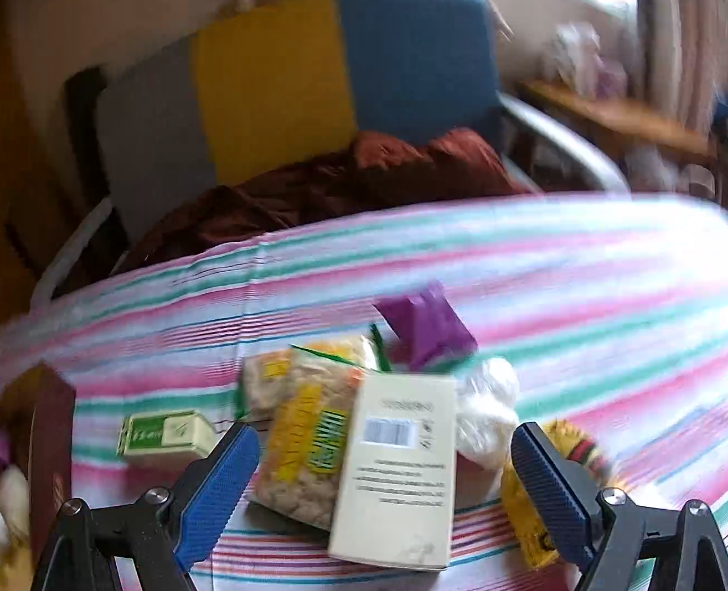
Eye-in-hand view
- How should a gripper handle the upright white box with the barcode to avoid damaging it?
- Grip its sides gently, without crushing.
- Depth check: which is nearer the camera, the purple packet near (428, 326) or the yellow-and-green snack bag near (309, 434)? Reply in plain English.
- Between the purple packet near (428, 326) and the yellow-and-green snack bag near (309, 434), the lens is nearest to the yellow-and-green snack bag.
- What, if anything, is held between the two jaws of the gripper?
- Nothing appears to be held.
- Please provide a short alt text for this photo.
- A robotic gripper faces assorted packages on a striped tablecloth, with a chair behind them.
